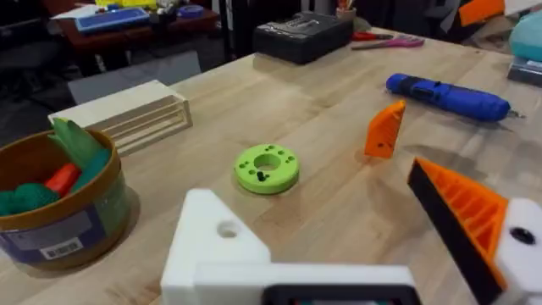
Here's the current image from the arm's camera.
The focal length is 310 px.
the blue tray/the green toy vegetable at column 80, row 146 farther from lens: blue tray
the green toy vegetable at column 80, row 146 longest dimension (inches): 2.4
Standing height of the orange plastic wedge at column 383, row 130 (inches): 3.2
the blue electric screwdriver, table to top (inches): 1.6
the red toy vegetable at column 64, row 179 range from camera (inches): 13.6
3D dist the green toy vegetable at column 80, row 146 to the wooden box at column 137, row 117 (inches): 6.4
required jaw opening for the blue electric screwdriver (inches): 1.7
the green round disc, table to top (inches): 1.1
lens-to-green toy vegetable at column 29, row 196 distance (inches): 11.5
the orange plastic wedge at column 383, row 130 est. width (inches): 1.6
